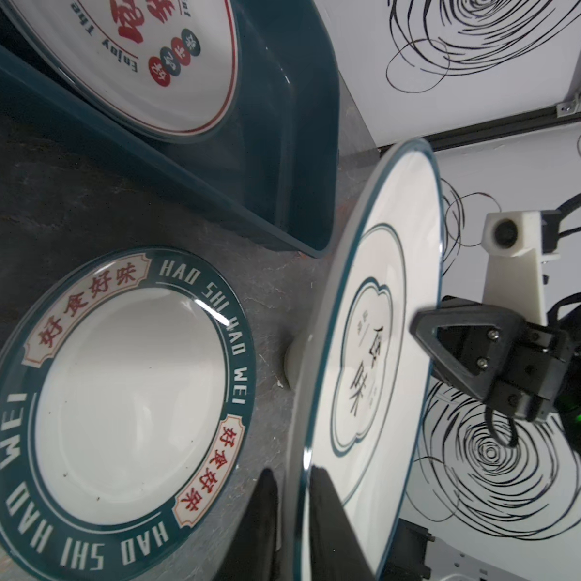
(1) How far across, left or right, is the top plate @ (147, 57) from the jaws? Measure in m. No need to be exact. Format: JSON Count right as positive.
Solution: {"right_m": -0.10}
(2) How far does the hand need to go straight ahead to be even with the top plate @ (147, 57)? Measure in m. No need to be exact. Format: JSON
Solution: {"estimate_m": 0.22}
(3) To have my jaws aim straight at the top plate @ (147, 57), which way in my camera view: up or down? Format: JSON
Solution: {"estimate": "up"}
